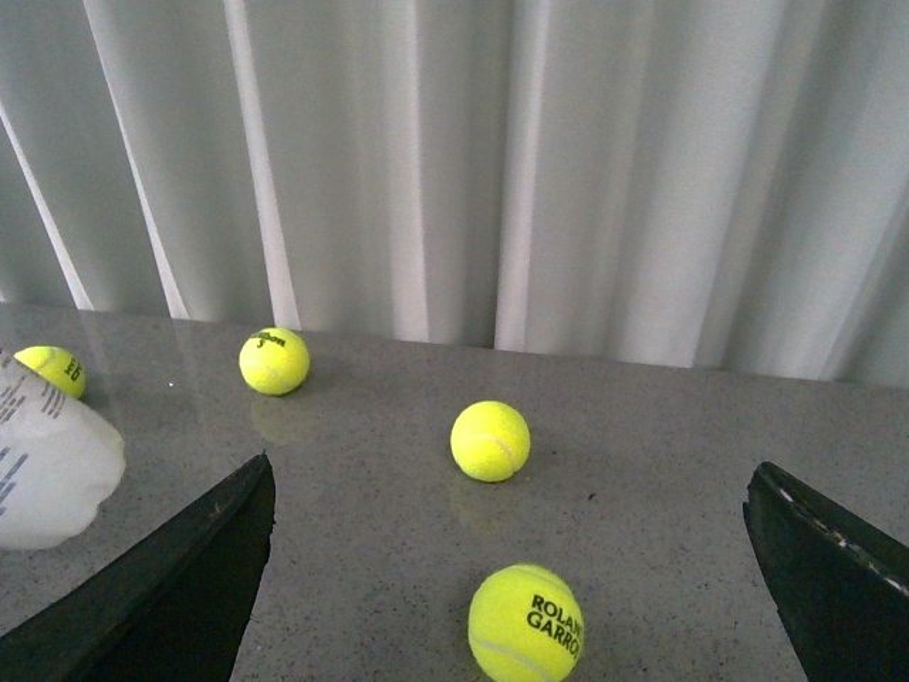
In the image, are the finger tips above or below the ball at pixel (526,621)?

The finger tips appear above the ball at pixel (526,621) in the image.

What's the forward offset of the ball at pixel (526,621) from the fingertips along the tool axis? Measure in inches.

The ball at pixel (526,621): 4.4 inches.

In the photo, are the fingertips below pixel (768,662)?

No.

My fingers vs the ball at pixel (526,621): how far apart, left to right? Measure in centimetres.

3.0 centimetres right.

